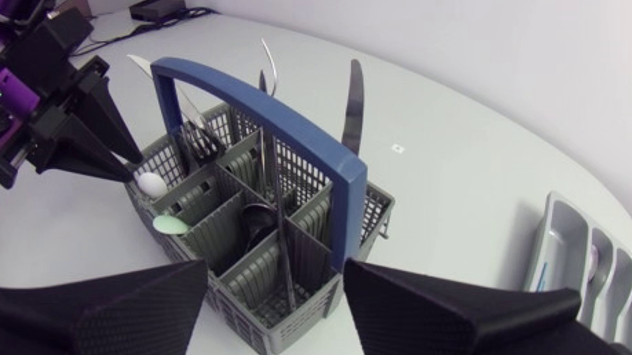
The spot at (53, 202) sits 37 cm from the camera.
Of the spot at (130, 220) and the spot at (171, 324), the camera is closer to the spot at (171, 324).
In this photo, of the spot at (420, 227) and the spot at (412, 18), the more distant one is the spot at (412, 18).
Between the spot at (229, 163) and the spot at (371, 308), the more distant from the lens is the spot at (229, 163).
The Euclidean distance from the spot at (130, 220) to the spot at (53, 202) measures 17 cm.
